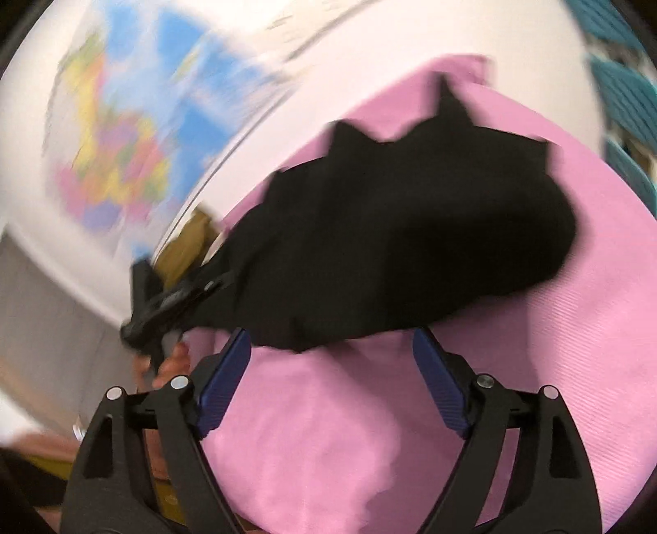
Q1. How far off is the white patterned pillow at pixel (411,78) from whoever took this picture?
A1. I don't see the white patterned pillow anywhere in the frame.

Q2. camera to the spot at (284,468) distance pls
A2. 5 inches

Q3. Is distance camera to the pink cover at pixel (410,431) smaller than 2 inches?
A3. no

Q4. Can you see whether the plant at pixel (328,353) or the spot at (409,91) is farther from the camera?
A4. The camera can't see the plant from here.

